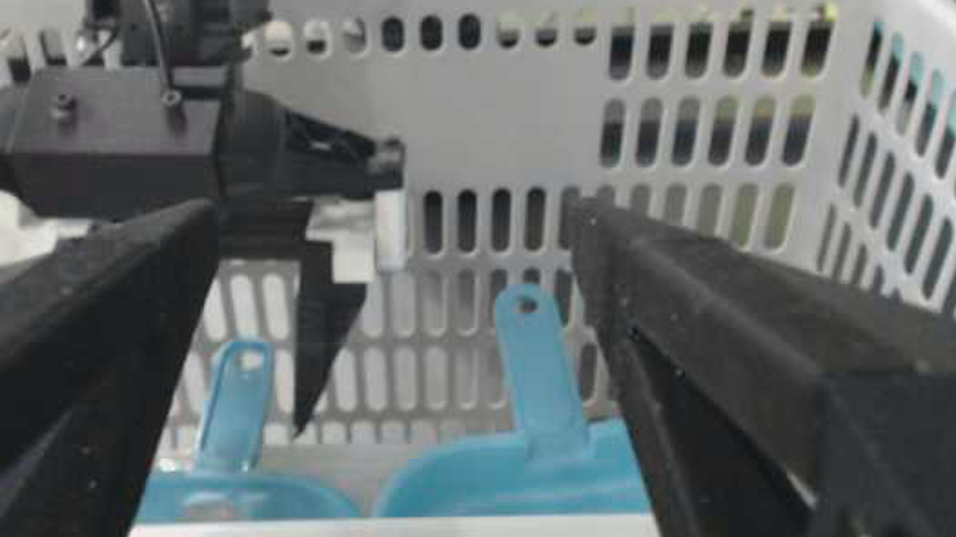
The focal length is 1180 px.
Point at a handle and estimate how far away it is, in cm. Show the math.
Pixel: (547, 403)
Edges: (509, 374), (569, 361)
Size in pixels = sqrt((569 - 509)^2 + (374 - 361)^2) = 61 px
Physical size: about 2.1 cm
Depth = focal length * physical size / size in pixels = 1180 * 2.1 / 61 = 40.6 cm
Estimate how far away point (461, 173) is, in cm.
48.1
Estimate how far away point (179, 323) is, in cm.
15.4
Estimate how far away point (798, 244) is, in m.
0.49
